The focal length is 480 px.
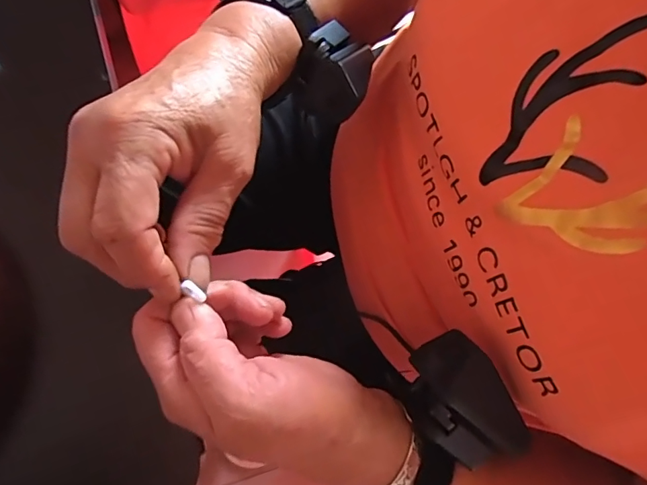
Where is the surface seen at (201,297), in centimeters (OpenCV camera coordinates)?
(-5.2, 2.4, 20.5)

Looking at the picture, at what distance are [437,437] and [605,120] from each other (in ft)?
0.473

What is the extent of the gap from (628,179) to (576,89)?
0.038 m

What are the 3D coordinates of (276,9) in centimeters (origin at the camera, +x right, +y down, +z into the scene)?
(-2.5, -12.4, 25.4)

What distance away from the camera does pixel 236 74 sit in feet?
0.728

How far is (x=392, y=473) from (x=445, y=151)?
14.8 centimetres

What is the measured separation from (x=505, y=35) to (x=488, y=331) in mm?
130

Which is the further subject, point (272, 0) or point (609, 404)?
point (272, 0)

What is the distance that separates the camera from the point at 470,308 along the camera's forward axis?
9.35 inches

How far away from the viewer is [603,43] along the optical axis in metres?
0.171

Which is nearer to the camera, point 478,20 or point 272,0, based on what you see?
point 478,20

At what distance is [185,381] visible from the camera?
200 millimetres

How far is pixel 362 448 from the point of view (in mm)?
206

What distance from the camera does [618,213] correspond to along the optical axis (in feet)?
0.552

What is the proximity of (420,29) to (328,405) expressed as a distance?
0.182m

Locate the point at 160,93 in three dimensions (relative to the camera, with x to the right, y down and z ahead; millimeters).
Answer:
(-66, -61, 194)

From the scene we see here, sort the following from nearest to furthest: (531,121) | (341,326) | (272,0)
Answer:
1. (531,121)
2. (272,0)
3. (341,326)

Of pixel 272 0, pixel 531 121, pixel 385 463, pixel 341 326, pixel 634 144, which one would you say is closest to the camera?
pixel 634 144

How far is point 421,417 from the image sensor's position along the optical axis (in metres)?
0.216

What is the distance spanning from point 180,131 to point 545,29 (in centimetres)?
14.7

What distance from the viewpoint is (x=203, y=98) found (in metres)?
0.202

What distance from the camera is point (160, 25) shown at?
0.640 meters
